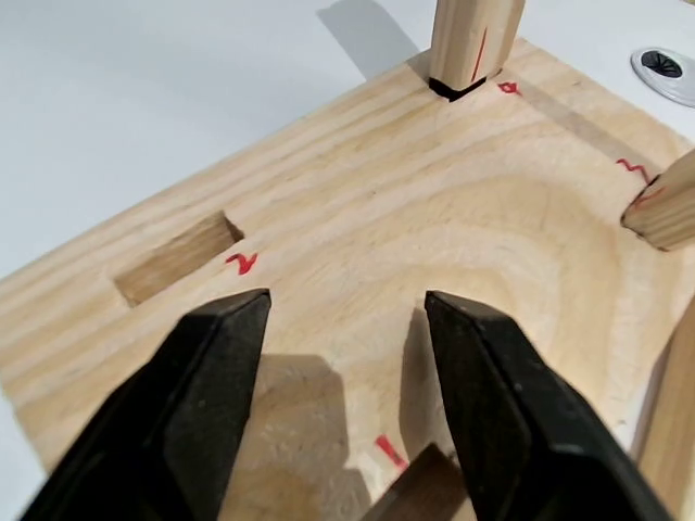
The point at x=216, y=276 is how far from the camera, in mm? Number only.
113
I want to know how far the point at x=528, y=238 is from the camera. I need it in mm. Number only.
120
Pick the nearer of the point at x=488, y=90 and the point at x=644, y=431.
point at x=644, y=431
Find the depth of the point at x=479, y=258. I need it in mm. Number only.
118
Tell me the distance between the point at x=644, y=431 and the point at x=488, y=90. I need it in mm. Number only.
149
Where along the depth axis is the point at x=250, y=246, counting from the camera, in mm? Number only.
118
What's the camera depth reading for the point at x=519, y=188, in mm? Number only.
130
